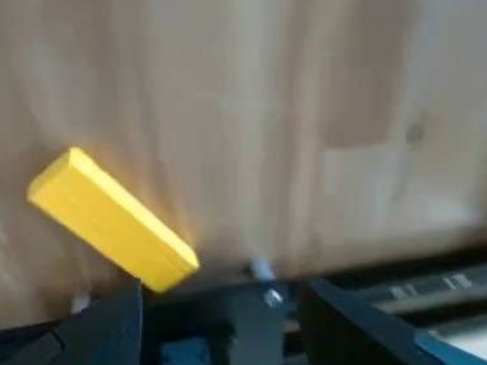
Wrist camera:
My fingers vs the yellow block at (75,189): how far apart, left to right?
[A] left: 0.06 m
[B] right: 0.06 m
-> A
What is the forward (approach-axis) distance from the jaw tips to the yellow block at (75,189)?
[A] 0.09 m
[B] 0.05 m
-> A
